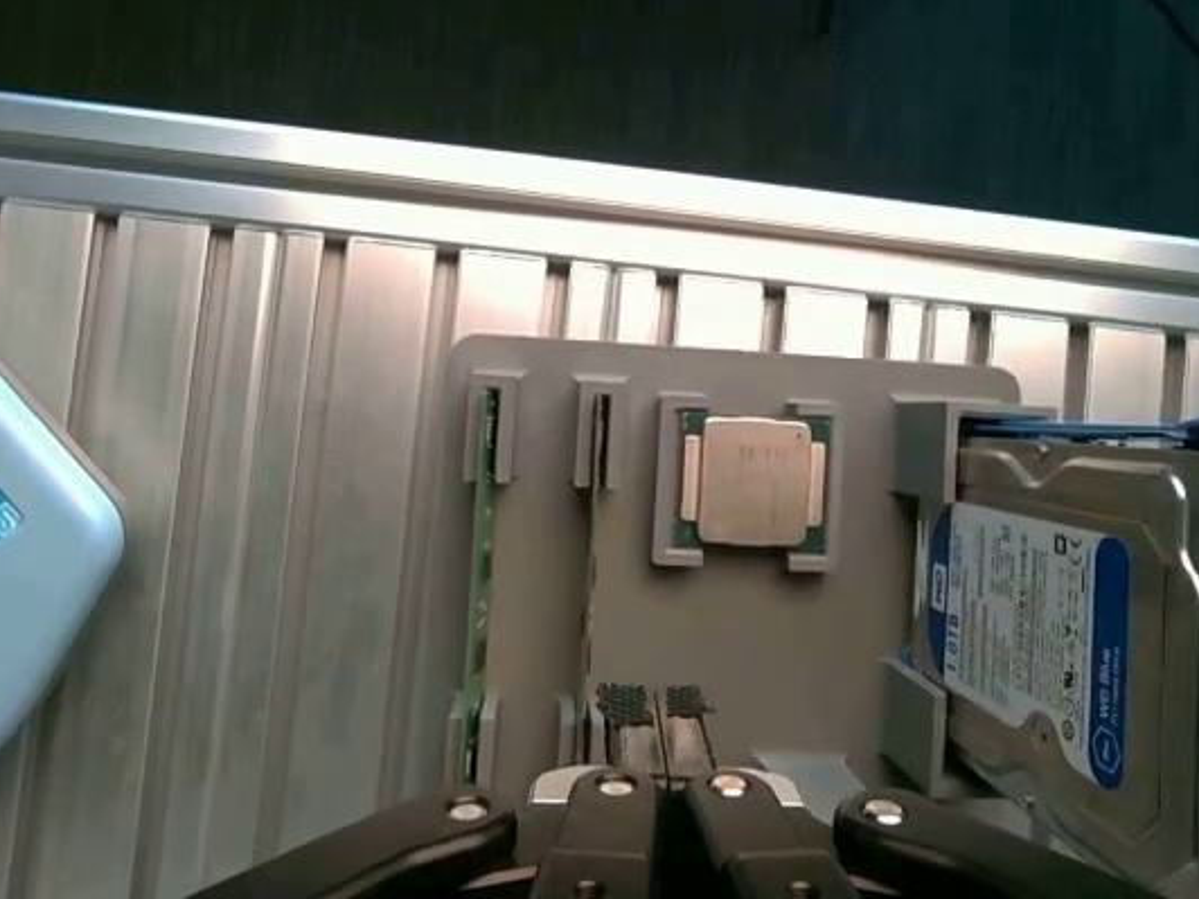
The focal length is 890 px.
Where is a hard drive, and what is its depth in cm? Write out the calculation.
Position in the image: (1076, 600)
Edge pixels: (1070, 840), (1083, 444)
Size in pixels = sqrt((1083 - 1070)**2 + (840 - 444)**2) = 396 px
True size ~ 9.8 cm
Distance from the camera = focal length * true size / size in pixels = 890 * 9.8 / 396 = 22.0 cm
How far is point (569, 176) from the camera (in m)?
0.33
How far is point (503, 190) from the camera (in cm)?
32.2
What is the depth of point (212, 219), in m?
0.31
